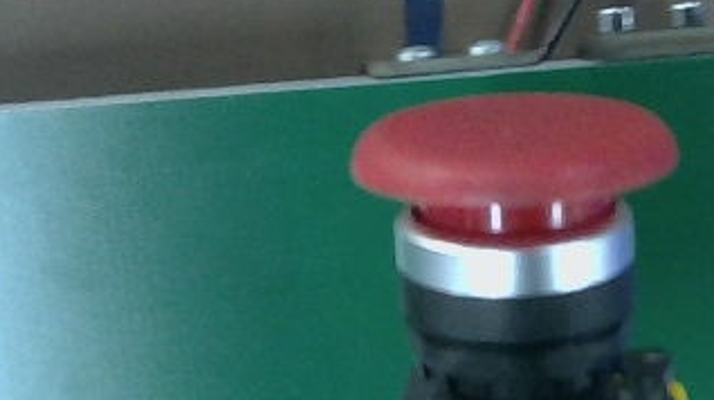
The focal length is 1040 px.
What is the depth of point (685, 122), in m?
0.211
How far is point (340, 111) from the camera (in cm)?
20.6
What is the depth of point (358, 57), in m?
0.275
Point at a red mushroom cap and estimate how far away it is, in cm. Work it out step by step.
Pixel: (513, 147)
Opposite edges: (356, 150), (676, 165)
Apparent size = √((676 − 356)² + (165 − 150)²) = 320 px
Physical size ≈ 4.3 cm
Distance = focal length × physical size ÷ apparent size = 1040 × 4.3 ÷ 320 = 14.0 cm
